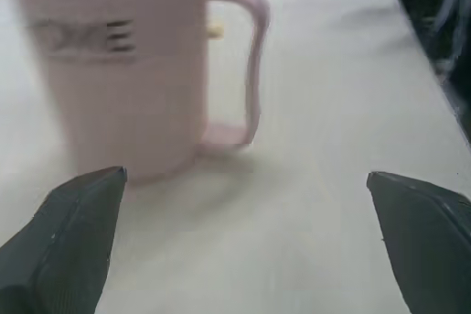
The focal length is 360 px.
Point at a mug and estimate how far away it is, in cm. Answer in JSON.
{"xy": [112, 7], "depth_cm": 12.1}
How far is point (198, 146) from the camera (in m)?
0.186
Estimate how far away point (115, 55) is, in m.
0.132
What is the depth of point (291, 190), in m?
0.173
